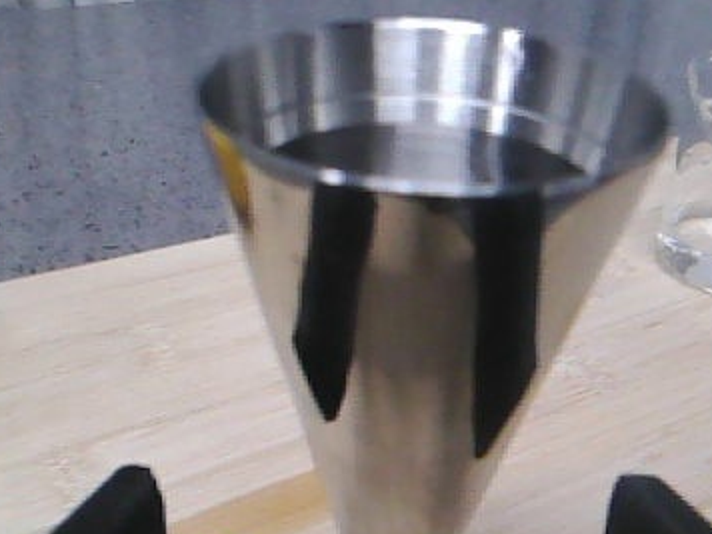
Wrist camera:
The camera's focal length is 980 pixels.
> Tell me the distance between the camera and the upright jigger seen at <421, 361>. Roughly is fine. Answer in a sentence.
From the lens, the upright jigger seen at <421, 361> is about 0.09 m away.
> Does the spot at <287, 463> lie farther from the camera than the spot at <393, 323>? Answer yes or no.
Yes
> What's the depth of the spot at <573, 405> in this frame? Roughly is fine. Answer in a sentence.
Looking through the camera, the spot at <573, 405> is about 0.24 m away.
